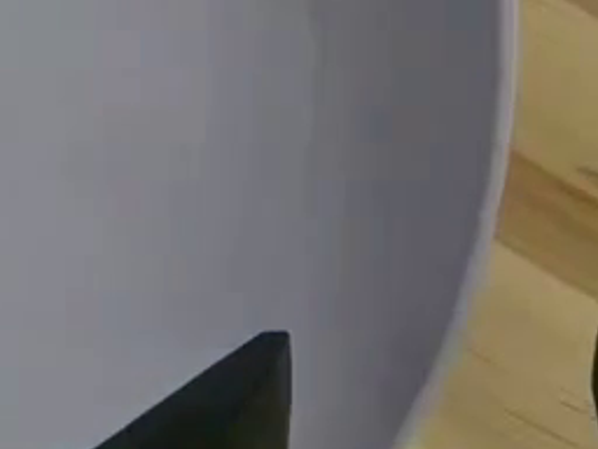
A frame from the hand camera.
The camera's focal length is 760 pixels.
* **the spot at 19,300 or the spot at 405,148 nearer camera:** the spot at 405,148
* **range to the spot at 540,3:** 13.2 centimetres
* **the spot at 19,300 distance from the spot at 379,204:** 7.7 centimetres
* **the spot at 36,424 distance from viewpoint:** 16.2 centimetres
